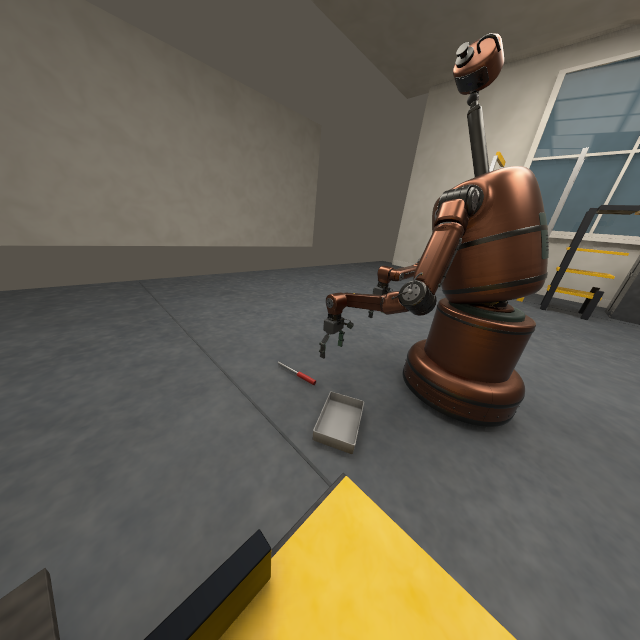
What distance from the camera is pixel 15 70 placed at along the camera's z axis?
3.081 m

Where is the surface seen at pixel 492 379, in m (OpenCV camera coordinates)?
(0.736, 0.254, 0.968)

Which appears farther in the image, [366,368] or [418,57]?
[418,57]

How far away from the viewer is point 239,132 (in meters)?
5.208

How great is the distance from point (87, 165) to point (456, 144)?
21.283ft

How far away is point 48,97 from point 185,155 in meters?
1.810

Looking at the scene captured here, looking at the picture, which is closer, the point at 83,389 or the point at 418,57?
the point at 83,389

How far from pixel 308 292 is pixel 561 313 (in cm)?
322.0

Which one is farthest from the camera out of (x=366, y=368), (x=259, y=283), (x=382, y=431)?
(x=259, y=283)

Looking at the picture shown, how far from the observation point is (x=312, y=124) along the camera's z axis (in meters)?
6.420

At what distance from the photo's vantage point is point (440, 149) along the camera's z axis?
442.3 cm

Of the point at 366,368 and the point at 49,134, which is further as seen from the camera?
the point at 49,134

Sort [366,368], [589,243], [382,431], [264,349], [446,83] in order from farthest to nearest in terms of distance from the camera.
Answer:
1. [446,83]
2. [589,243]
3. [264,349]
4. [366,368]
5. [382,431]

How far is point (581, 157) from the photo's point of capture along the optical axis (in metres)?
2.658

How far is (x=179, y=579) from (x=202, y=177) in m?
6.252

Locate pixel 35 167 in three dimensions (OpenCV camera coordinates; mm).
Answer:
(-4320, -2316, 3447)

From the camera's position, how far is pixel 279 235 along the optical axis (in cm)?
686.6

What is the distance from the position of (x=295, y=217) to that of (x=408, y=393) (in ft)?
22.930

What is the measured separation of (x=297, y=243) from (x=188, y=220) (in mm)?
3249

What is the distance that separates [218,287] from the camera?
253.8cm

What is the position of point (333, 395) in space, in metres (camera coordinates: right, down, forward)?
(0.063, 0.351, 1.055)

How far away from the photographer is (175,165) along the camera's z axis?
4.601m

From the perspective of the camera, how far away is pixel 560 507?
0.725 meters
